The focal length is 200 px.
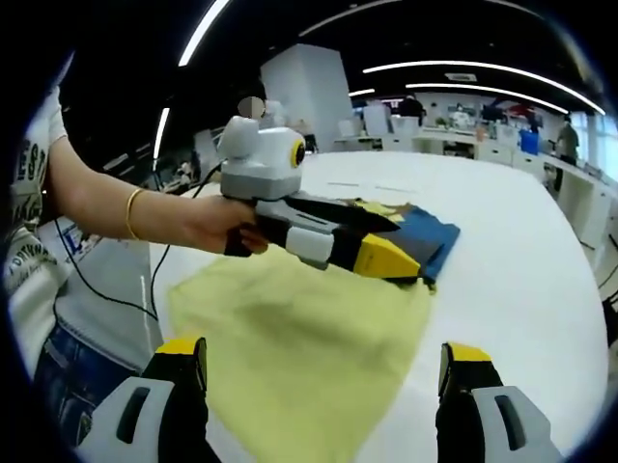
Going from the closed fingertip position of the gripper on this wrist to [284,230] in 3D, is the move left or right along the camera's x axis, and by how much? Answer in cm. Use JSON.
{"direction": "left", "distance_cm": 3.6}

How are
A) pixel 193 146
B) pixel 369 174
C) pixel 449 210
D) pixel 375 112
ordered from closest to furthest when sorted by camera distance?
pixel 449 210 < pixel 369 174 < pixel 375 112 < pixel 193 146

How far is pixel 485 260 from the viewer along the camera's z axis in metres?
0.219

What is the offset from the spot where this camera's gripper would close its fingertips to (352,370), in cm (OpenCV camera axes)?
(1.8, 5.0, 2.5)

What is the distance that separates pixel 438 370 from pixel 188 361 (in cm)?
18.0

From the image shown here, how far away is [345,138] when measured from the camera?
2.563 m

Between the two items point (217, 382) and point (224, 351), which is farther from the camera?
point (224, 351)

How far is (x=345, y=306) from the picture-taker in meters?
0.217

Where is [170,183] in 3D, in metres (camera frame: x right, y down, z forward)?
(-3.687, -1.614, 3.926)

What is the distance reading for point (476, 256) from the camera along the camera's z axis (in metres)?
0.232

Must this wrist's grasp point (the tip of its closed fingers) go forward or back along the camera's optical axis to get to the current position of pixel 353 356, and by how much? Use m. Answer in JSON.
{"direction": "forward", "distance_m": 0.037}

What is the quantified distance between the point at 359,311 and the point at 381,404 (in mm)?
104

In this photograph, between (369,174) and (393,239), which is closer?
(393,239)

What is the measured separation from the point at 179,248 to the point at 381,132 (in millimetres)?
2520

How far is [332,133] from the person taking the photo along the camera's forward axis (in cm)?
293.6

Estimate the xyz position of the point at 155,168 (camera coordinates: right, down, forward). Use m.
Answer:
(-4.060, -2.005, 3.610)

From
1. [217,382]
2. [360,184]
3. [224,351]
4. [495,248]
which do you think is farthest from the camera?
[360,184]

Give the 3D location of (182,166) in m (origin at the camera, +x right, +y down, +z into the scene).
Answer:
(-3.419, -2.072, 4.024)

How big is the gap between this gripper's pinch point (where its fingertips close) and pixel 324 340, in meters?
0.067

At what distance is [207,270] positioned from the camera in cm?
33.3

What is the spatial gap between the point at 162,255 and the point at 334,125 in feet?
10.845

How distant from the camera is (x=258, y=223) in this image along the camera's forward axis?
0.157 m

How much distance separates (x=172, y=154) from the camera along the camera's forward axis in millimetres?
3744

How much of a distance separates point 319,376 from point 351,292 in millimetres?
106

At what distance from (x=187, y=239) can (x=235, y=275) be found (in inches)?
5.35

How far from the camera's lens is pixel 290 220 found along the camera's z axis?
0.469ft

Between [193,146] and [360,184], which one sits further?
[193,146]
